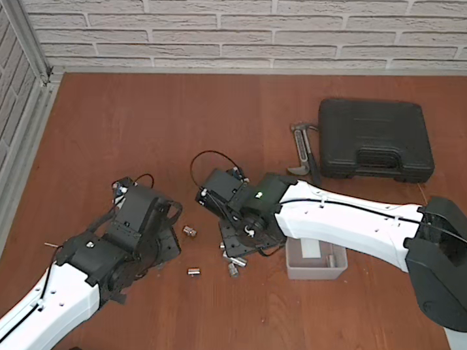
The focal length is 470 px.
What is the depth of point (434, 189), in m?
1.020
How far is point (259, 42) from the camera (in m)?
1.210
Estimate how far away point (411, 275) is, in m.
0.493
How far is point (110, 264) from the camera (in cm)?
56.3
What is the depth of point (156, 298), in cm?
86.3
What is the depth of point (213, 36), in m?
1.172
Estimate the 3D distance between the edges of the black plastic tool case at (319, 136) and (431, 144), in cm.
24.1
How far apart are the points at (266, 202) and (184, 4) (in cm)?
63.2
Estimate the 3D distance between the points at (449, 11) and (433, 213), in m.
0.756
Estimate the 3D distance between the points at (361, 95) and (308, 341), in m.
0.604
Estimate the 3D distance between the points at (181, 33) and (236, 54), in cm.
15.6
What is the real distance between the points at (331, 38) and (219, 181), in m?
0.629
